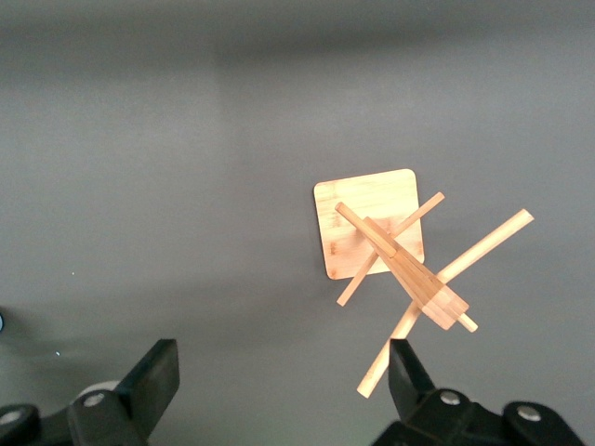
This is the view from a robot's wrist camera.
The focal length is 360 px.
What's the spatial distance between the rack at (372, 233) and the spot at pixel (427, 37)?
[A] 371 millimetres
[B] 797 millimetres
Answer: A
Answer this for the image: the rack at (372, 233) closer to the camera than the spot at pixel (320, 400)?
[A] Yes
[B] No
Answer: A
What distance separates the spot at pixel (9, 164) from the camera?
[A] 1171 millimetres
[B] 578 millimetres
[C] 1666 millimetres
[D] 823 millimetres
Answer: B
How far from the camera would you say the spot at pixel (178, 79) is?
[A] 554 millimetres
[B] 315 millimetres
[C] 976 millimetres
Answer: A
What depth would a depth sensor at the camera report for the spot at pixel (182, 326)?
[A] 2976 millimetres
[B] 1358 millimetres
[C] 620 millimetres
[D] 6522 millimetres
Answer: C
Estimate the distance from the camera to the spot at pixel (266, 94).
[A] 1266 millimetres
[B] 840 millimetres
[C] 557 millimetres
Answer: C
